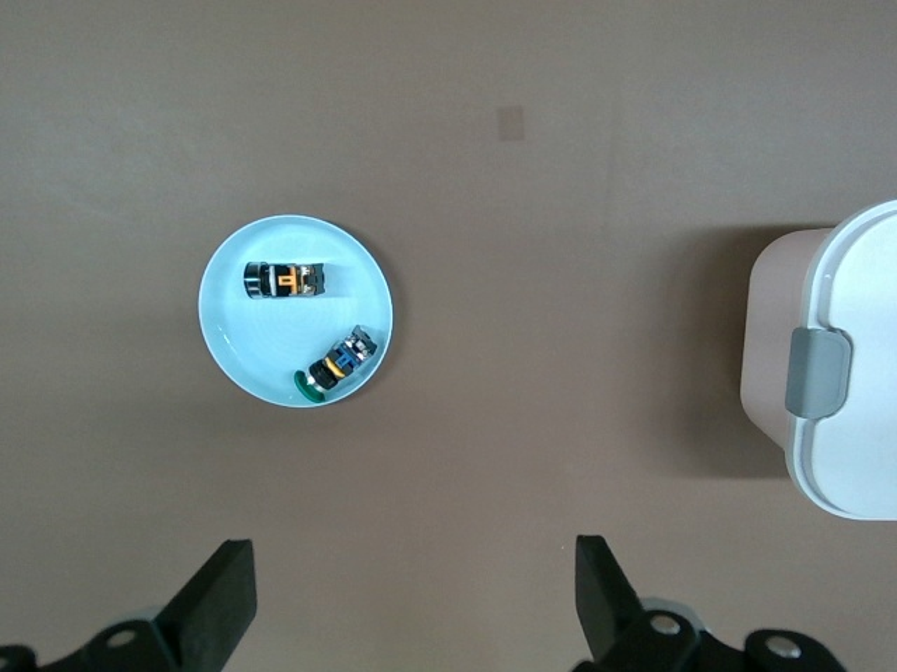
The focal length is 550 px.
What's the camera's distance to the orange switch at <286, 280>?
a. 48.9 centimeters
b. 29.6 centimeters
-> a. 48.9 centimeters
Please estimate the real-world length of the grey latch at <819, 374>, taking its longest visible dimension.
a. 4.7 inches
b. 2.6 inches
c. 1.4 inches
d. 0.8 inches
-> b. 2.6 inches
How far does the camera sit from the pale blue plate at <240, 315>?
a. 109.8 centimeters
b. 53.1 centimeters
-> b. 53.1 centimeters
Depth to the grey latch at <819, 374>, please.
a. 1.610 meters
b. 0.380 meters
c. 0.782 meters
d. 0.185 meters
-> b. 0.380 meters
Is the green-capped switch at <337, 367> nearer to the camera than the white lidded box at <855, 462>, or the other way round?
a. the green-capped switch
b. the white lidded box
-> b. the white lidded box
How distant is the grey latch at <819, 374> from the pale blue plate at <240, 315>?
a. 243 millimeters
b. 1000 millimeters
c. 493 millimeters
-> c. 493 millimeters
